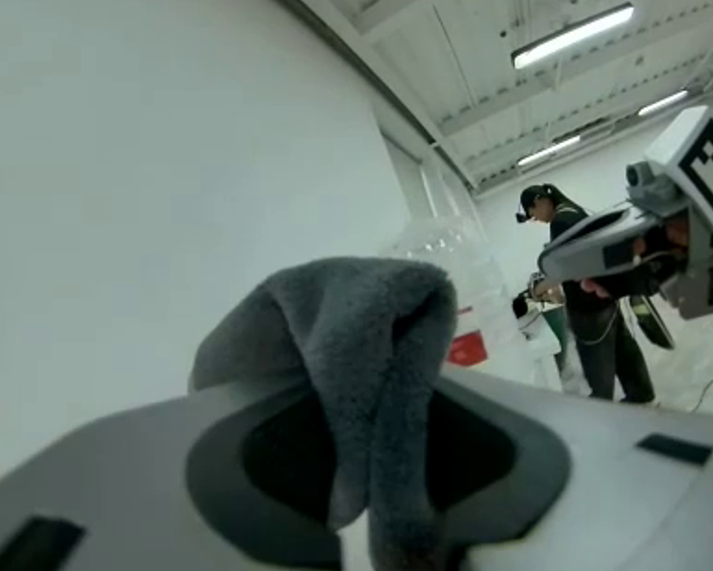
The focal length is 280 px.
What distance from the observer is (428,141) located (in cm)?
268.9

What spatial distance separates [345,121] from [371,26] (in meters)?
0.681

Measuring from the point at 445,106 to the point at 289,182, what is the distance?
2.480 metres

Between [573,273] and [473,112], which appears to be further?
[473,112]

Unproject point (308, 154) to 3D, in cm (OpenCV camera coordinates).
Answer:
(-16.3, -41.7, 83.3)

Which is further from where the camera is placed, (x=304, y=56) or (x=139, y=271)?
(x=304, y=56)

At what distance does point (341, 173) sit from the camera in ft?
3.238

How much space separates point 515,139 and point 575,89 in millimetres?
1209

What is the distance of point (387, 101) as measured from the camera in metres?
1.894

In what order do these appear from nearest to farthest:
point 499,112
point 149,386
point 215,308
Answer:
point 149,386 < point 215,308 < point 499,112

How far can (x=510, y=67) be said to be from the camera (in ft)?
6.119

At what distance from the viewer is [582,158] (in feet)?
12.120

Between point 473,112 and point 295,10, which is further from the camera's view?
point 473,112

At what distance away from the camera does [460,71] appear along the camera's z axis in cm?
184.5

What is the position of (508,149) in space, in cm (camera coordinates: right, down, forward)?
(237.5, -204.9, 361.7)

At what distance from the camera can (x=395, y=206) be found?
53.02 inches

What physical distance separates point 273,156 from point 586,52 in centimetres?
340.3

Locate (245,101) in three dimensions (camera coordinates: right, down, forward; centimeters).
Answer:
(-32.0, -49.4, 64.0)

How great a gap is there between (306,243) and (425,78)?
209.8cm

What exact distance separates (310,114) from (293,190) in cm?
41.0

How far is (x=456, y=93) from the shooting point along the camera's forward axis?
2.173 m

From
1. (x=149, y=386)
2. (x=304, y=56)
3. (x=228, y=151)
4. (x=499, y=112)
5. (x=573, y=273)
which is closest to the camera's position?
(x=573, y=273)

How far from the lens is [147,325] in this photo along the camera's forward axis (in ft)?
1.223
